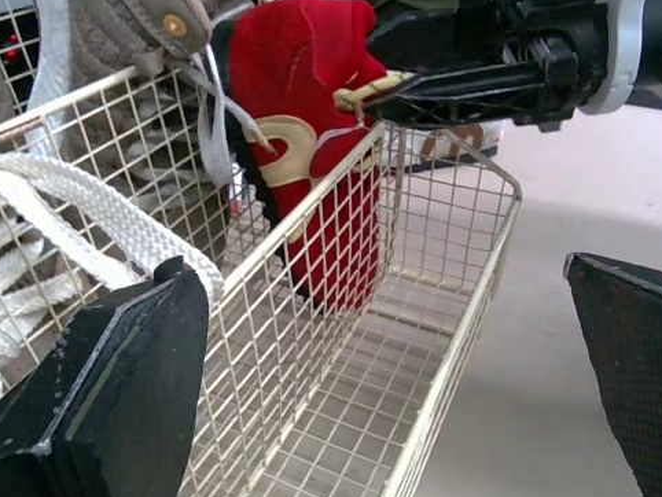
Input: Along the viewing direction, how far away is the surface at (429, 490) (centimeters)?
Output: Around 25.6cm.
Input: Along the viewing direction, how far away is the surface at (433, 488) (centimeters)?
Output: Around 25.7cm.
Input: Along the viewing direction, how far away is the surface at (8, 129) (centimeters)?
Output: Around 15.8cm.
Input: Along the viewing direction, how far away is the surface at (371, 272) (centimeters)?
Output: Around 31.8cm.
